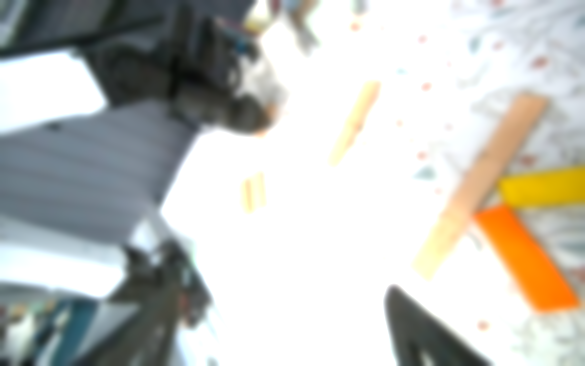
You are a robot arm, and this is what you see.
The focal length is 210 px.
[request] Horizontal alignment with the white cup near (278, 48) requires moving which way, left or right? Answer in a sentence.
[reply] The white cup near (278, 48) is positioned to the gripper's left.
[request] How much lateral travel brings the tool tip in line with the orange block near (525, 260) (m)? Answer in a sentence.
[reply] Measured sideways from the fingers, the position of the orange block near (525, 260) is 0.231 metres to the right.
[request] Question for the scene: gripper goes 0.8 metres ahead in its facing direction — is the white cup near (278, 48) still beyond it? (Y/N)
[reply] N.
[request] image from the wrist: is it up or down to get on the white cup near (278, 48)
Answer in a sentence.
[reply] To point straight at the white cup near (278, 48), the robot's hand shifts in its camera picture up.
